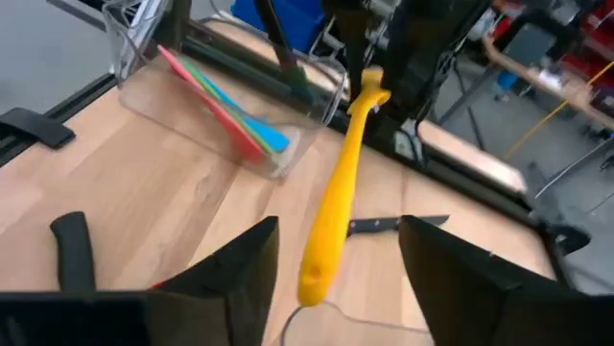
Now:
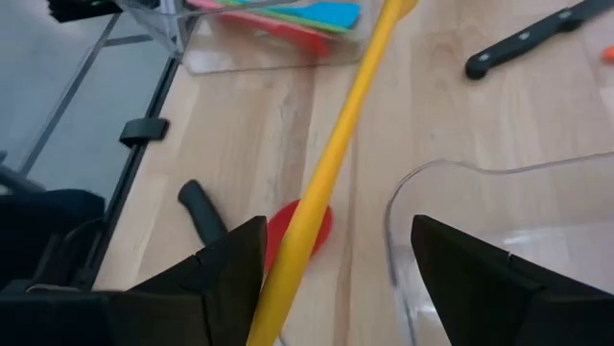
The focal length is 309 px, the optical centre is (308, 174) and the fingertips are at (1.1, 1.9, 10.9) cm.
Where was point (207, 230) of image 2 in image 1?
[72, 270]
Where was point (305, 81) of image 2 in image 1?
[227, 172]
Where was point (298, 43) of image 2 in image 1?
[236, 141]
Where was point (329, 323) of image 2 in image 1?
out of view
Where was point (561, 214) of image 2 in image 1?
out of view
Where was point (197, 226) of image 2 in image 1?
[60, 262]
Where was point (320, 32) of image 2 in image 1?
[258, 144]
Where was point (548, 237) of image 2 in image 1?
out of view
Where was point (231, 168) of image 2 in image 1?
[126, 216]
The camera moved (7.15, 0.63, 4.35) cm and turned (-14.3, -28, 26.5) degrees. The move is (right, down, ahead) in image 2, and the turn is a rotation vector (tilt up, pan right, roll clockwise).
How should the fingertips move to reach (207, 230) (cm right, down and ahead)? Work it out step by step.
In image 1: (72, 270)
Lens distortion: small
With the camera's turn undone = (72, 270) rotated by (14.3, 28, -26.5) degrees = (295, 225)
Disparity in x = 295 - 207 = 88 px
Pixels from centre = 295 - 308 = -13 px
Depth = (focal length * move right - pixels from centre * move ahead) / disparity = (309 * 7.15 - (-13) * 4.35) / 88 = (2209.35 - (-56.55)) / 88 = 2265.9 / 88 = 25.7 cm
Right of the camera = (x - centre x) * depth / focal length = (207 - 308) * 25.7 / 309 = -8.4 cm
Down from the camera = (y - centre y) * depth / focal length = (230 - 174) * 25.7 / 309 = 4.7 cm
Offset = (right, down, depth) - fingertips = (-8.4, 4.7, 25.7) - (1.1, 1.9, 10.9) = (-9.5, 2.8, 14.8) cm
Between the fingers? no
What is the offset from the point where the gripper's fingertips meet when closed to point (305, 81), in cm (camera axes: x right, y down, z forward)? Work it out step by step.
In image 1: (227, 172)
Lens distortion: small
With the camera's turn undone = (227, 172) rotated by (14.3, 28, -26.5) degrees = (366, 97)
Disparity in x = 366 - 305 = 61 px
Pixels from centre = 366 - 308 = 58 px
Depth = (focal length * move right - pixels from centre * move ahead) / disparity = (309 * 7.15 - 58 * 4.35) / 61 = (2209.35 - 252.3) / 61 = 1957.05 / 61 = 32.1 cm
Right of the camera = (x - centre x) * depth / focal length = (305 - 308) * 32.1 / 309 = -0.3 cm
Down from the camera = (y - centre y) * depth / focal length = (81 - 174) * 32.1 / 309 = -9.7 cm
Offset = (right, down, depth) - fingertips = (-0.3, -9.7, 32.1) - (1.1, 1.9, 10.9) = (-1.4, -11.6, 21.2) cm
Between the fingers? no
